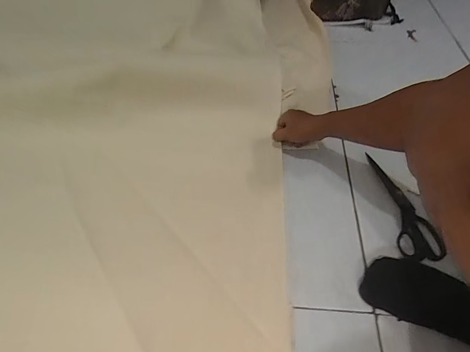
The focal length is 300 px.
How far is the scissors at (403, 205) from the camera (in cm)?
58.8
